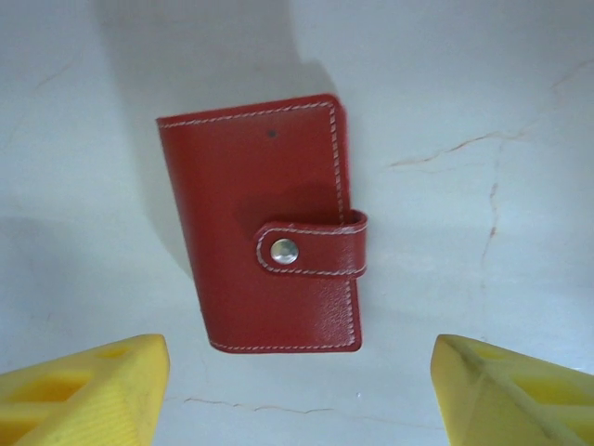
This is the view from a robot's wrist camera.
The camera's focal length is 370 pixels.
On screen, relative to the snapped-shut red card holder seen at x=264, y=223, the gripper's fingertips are lower.
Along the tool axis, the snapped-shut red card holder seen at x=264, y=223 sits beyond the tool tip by 5.2 centimetres.
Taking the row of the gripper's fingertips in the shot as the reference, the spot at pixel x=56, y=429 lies below it.
